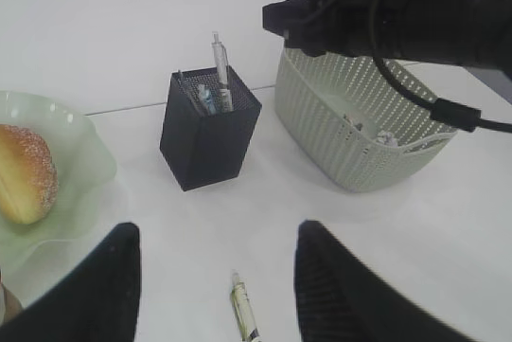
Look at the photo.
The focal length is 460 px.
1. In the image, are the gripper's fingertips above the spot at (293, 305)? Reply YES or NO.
YES.
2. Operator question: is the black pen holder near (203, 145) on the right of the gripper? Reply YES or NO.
NO
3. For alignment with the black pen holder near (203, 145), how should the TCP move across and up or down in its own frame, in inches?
Move the gripper 0.4 inches left and 4.2 inches down.
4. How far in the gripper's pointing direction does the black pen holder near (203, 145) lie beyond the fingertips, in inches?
About 12.9 inches, forward only.
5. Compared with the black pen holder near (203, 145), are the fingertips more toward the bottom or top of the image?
The fingertips are closer to the bottom edge than the black pen holder near (203, 145).
